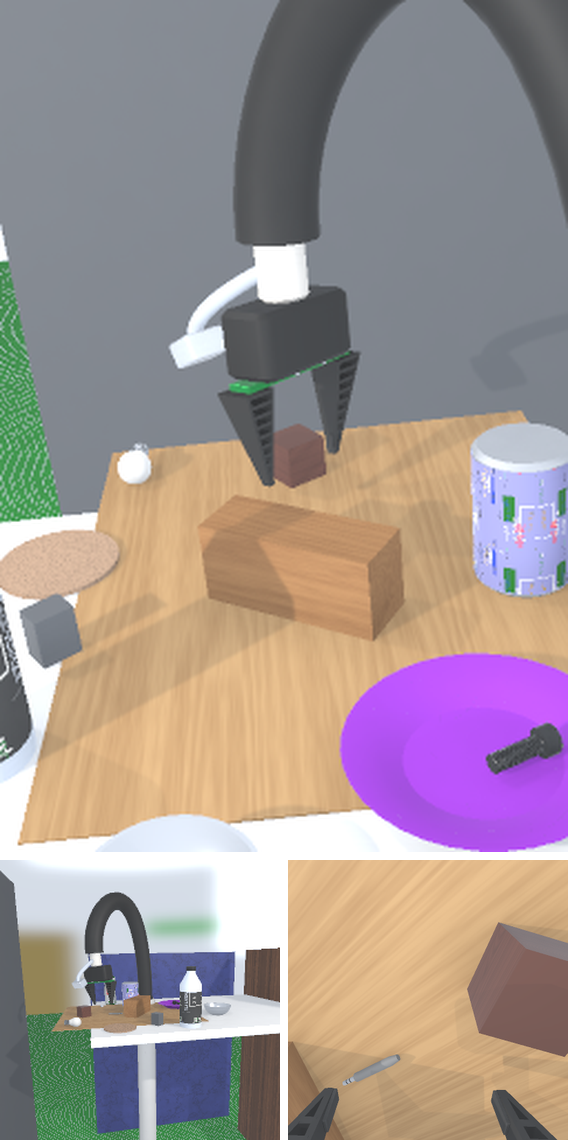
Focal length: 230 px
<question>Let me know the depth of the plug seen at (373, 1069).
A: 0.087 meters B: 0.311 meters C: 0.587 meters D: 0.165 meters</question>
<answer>D</answer>
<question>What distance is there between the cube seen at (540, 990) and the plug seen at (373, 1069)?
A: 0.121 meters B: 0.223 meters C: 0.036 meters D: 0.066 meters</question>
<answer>A</answer>
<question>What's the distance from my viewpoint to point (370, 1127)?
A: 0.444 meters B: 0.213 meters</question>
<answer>B</answer>
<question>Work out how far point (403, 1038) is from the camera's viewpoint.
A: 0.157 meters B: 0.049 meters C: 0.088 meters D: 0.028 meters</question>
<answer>A</answer>
